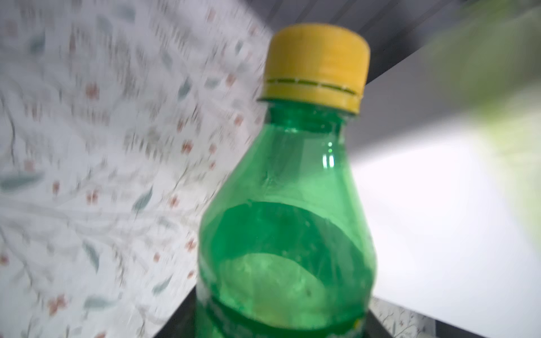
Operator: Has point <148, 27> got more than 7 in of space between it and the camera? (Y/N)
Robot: Y
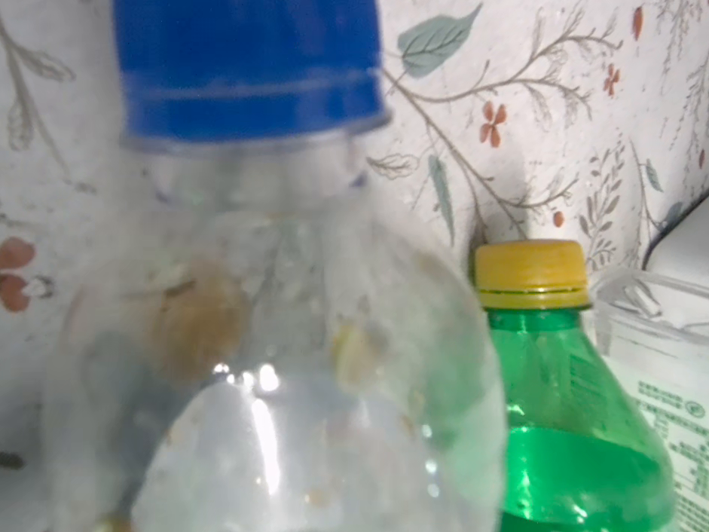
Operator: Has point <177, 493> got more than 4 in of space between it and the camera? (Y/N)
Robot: N
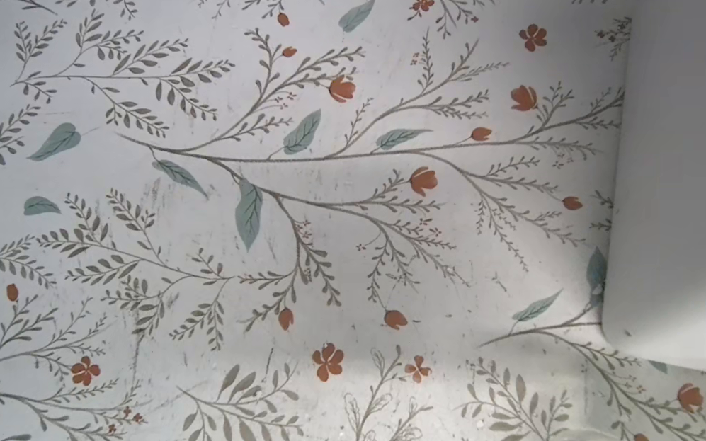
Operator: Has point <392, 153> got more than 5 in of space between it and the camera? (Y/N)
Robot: Y
